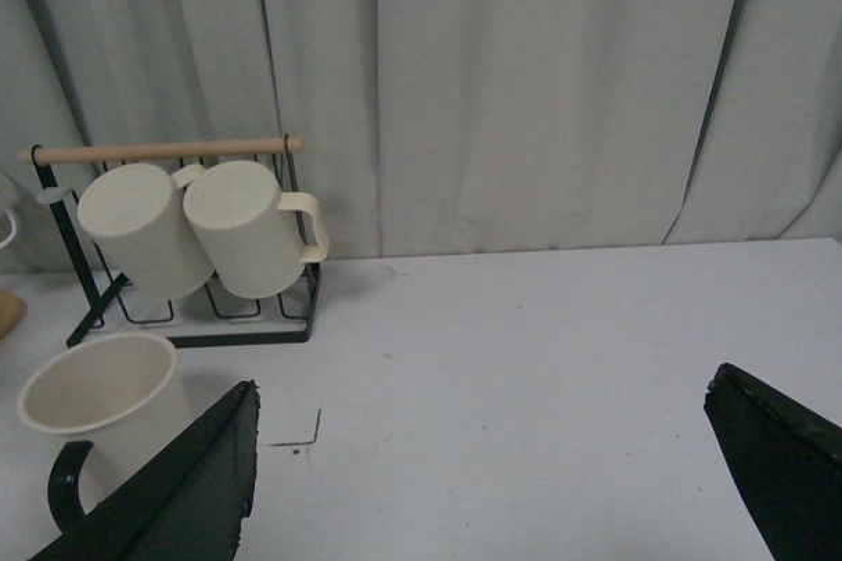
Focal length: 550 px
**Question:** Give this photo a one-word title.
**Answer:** Mugs

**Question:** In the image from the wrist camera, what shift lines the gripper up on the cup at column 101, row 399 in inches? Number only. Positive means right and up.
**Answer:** (-9.5, -8.7)

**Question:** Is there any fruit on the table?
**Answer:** No, there's no fruit.

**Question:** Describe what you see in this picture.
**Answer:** Two cream mugs rest on a black wire rack with a wooden bar, another pale cup with a black handle stands in front on a white table, and dark gripper fingers reach in from the bottom left and the right, with a light grey curtain behind.

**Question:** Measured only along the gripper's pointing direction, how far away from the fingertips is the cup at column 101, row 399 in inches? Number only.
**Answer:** 8.7

